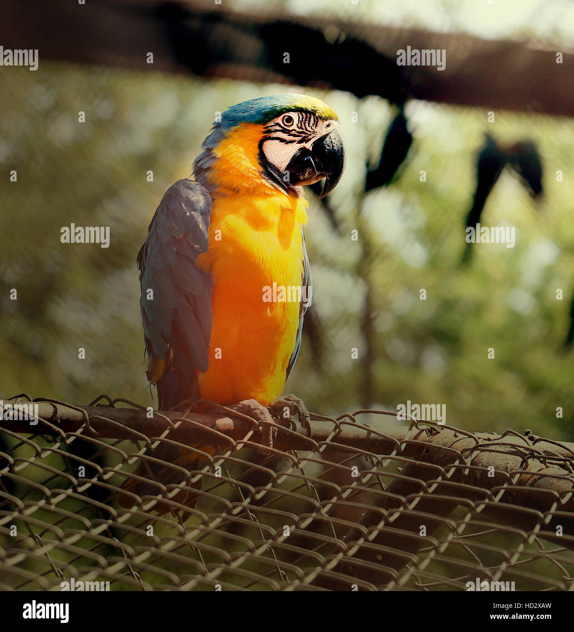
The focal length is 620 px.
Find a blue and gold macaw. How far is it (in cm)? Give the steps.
Pixel: (234, 265)
Edges: (158, 492), (284, 94)
Apparent size = sqrt((284 - 158)^2 + (492 - 94)^2) = 417 px
True size ≈ 42.0 cm
Depth = focal length * true size / apparent size = 620 * 42.0 / 417 = 62.4 cm
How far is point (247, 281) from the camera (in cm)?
60.8
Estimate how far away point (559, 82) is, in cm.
56.7
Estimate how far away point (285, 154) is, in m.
0.68
